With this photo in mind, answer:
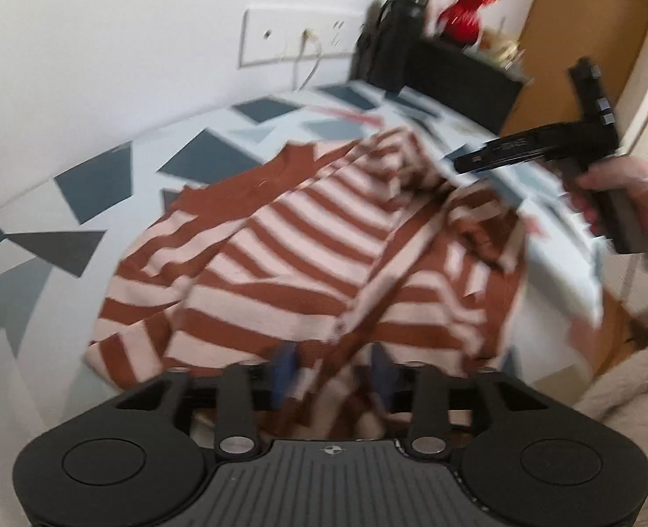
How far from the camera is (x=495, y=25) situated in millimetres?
916

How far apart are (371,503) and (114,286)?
0.776 feet

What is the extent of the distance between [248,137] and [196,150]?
70mm

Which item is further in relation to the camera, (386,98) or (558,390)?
(386,98)

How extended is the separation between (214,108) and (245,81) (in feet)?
0.209

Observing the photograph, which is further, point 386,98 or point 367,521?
point 386,98

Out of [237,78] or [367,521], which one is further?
[237,78]

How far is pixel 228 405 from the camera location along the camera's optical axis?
75mm

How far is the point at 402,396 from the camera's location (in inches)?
3.61

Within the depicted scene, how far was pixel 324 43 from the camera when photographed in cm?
49.0

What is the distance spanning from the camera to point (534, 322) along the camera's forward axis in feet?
0.892

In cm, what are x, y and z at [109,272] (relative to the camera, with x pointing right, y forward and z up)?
(-17.1, 22.1, -0.6)

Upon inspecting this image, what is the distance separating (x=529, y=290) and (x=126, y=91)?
522mm

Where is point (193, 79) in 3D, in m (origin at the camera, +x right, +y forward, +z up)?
(-0.179, 0.371, 0.250)

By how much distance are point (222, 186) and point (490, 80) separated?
603mm

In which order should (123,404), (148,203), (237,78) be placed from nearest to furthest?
(123,404) → (148,203) → (237,78)

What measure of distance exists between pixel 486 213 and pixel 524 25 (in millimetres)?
2038

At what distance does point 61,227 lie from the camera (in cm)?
23.7

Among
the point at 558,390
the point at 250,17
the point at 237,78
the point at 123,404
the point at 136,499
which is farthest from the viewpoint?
the point at 237,78

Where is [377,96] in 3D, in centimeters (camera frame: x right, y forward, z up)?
(10.3, 57.7, 32.6)

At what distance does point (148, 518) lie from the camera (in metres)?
0.035

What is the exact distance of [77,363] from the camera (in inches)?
6.64

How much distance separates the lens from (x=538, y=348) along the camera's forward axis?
25.0cm
